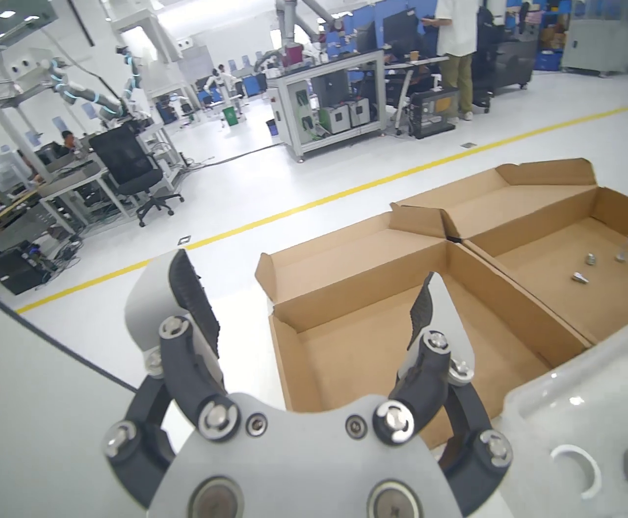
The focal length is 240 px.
> Where along the depth axis is pixel [461, 88], counting from the camera? I need it in m. Number only.
2.68
> What's the camera depth reading for pixel [200, 93]? I need it in m. Number only.
5.78
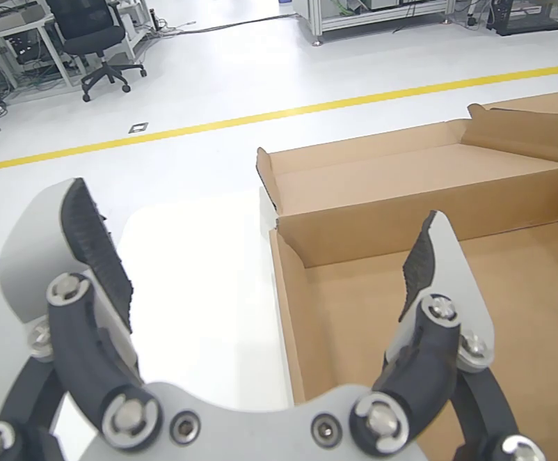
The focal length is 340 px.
> Where along the depth axis is pixel [328, 252], counting from the camera? I need it in m. Number only.
0.37
> What's the camera depth reading for pixel [364, 224]? I need it in m. Number only.
0.36
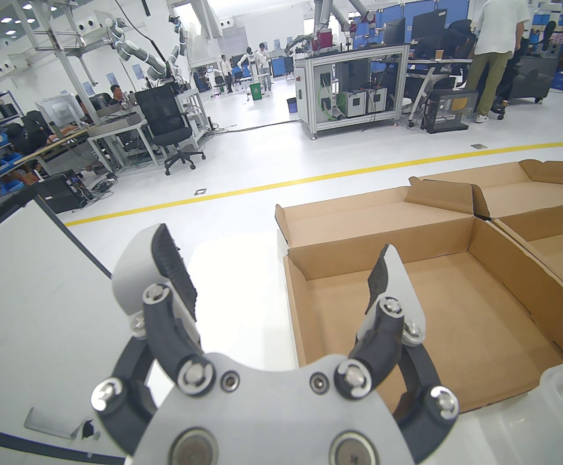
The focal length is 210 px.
> Where along the depth axis is pixel [213, 60], counting from the camera? I need it in m. Number only.
5.33
> What's the camera depth reading for pixel [436, 281]? I need it in m. Number only.
0.32
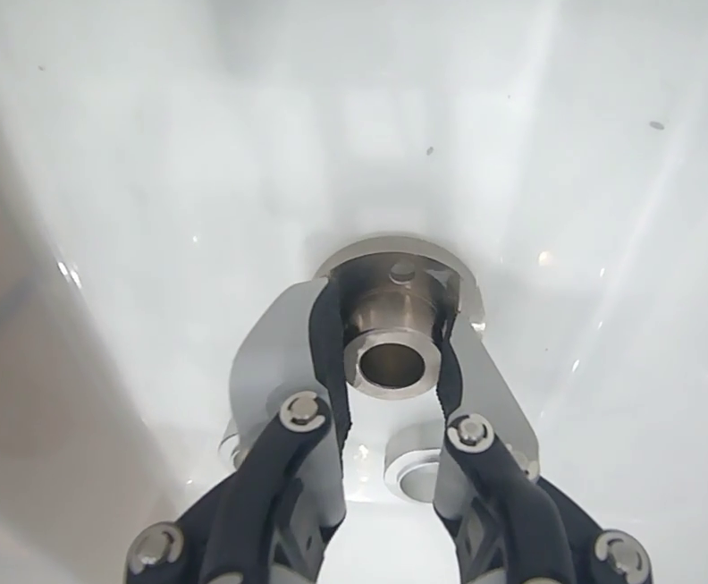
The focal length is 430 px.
> Where along the depth axis is pixel [268, 88], counting from the camera? I need it in m. Number only.
0.10
> What's the camera depth reading for pixel [267, 575]? I need it in m. Number only.
0.06
